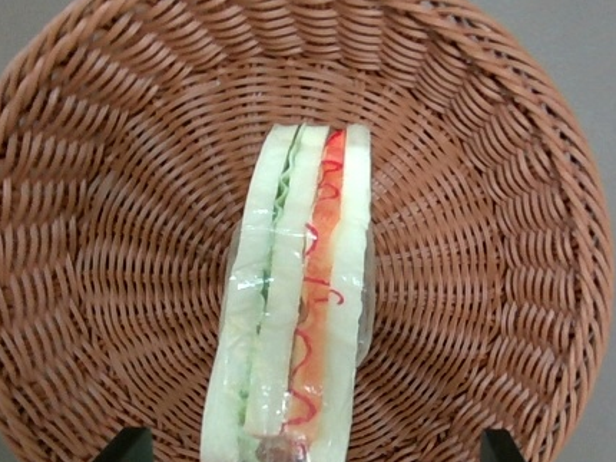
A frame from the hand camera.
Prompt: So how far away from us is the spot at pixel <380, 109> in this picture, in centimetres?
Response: 26.9 cm.

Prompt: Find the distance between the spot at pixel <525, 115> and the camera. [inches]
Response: 8.9 in.

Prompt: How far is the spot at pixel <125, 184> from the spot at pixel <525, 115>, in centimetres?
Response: 19.4 cm.

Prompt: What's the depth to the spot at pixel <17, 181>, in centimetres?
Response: 26.3 cm.

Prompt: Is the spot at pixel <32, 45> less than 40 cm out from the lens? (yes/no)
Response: Yes.

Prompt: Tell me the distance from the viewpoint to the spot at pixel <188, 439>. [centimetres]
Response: 30.0 cm.

